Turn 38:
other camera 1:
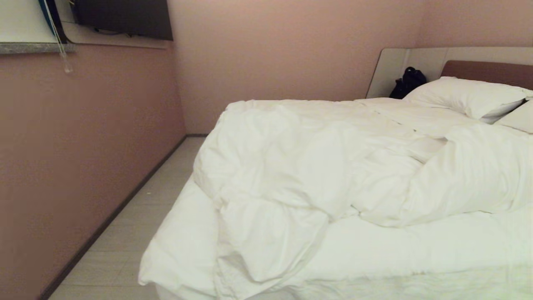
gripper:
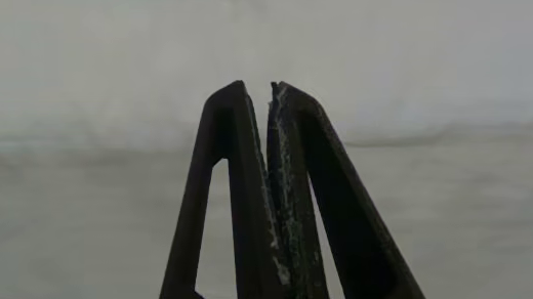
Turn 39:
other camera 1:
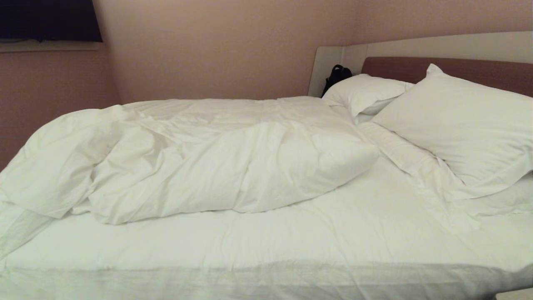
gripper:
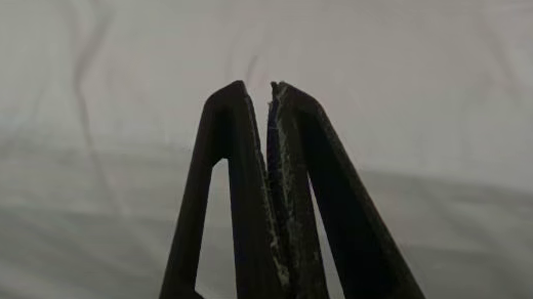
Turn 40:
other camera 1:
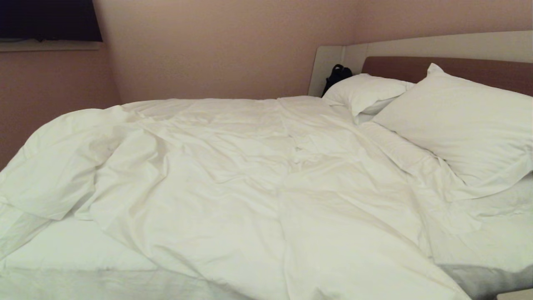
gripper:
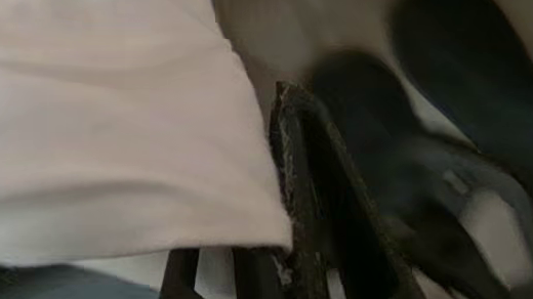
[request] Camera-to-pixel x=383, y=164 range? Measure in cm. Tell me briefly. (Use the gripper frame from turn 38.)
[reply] Estimated at 41cm.
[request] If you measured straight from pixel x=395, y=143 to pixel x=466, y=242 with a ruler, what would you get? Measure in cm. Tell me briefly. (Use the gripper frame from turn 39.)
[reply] About 9cm apart.
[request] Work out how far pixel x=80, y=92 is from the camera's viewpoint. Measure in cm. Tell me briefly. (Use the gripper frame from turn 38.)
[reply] Roughly 38cm.
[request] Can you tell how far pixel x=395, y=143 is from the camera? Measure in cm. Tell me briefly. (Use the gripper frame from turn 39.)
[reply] Looks like 46cm.
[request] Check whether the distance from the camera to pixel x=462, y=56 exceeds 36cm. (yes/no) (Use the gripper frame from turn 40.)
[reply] yes
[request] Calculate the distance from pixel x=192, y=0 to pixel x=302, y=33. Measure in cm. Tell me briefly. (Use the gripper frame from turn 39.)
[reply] They're about 10cm apart.
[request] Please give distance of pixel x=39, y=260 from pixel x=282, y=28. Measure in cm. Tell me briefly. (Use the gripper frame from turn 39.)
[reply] roughly 27cm
